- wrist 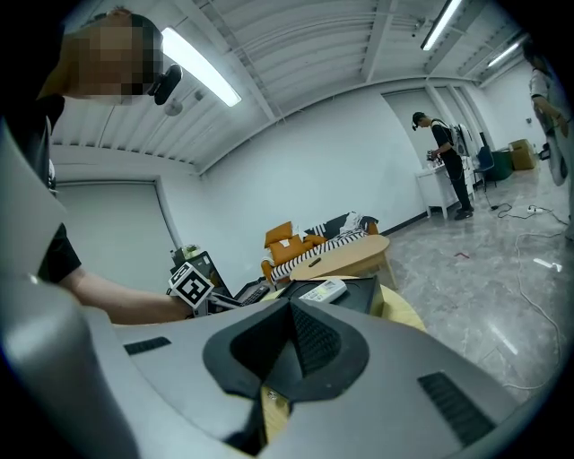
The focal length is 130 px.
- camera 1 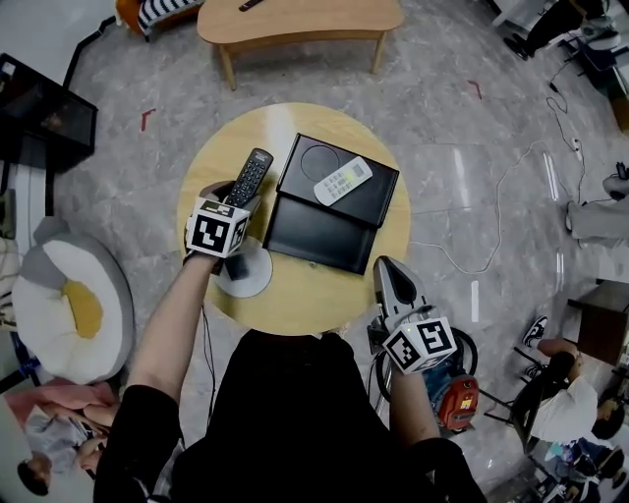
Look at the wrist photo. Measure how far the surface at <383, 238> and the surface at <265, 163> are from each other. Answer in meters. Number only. 2.21
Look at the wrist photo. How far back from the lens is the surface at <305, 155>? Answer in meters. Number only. 2.16
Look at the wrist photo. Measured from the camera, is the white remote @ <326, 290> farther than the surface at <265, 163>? No
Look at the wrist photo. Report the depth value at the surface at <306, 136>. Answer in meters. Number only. 2.09
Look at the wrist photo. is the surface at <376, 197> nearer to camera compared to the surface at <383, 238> No
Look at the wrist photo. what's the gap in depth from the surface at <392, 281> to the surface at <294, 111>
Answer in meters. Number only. 0.88
